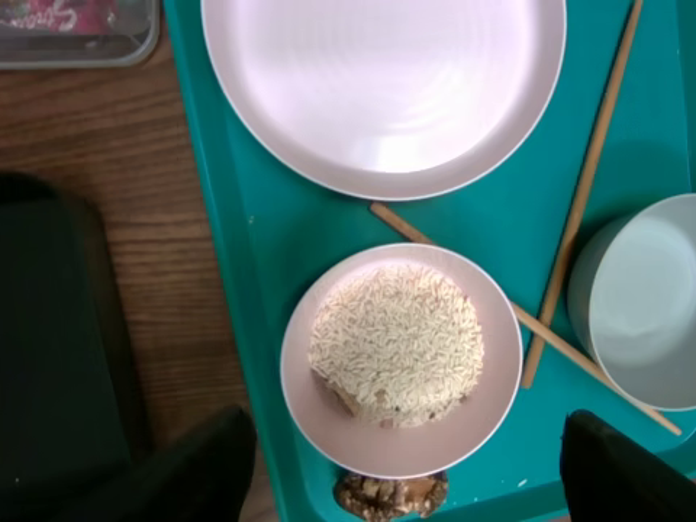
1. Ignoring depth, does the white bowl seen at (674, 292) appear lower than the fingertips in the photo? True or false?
false
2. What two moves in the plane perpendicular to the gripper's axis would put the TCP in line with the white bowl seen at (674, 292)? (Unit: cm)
right 16.9 centimetres and down 7.6 centimetres
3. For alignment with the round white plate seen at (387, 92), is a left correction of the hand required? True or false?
true
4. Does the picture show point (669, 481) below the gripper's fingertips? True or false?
true
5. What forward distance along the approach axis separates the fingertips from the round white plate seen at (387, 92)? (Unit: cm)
20.0 centimetres
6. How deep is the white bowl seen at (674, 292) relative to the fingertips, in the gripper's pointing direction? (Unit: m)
0.189 metres
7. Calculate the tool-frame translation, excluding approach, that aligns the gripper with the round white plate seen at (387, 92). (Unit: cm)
left 1.2 centimetres and up 4.2 centimetres
